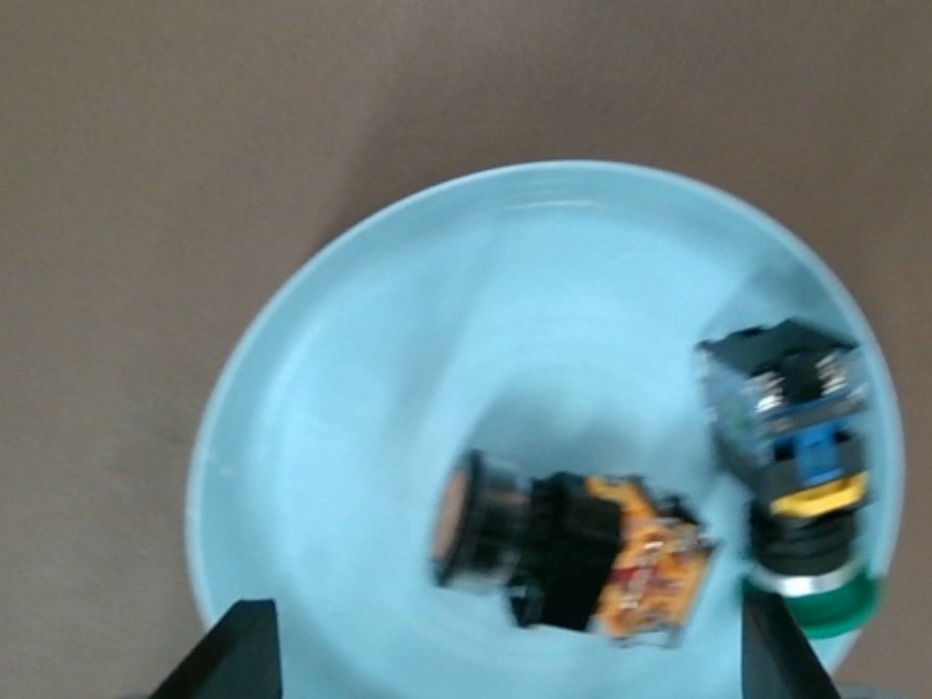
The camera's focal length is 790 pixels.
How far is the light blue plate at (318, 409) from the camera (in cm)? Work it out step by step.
True span ≈ 18.5 cm
Edge pixels: (189, 476), (902, 476)
Span in the image = 902 - 189 = 713 px
Distance = focal length * true span / span in the image = 790 * 18.5 / 713 = 20.5 cm
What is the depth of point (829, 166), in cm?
21.6
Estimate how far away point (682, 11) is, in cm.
20.1
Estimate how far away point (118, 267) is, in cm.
19.1
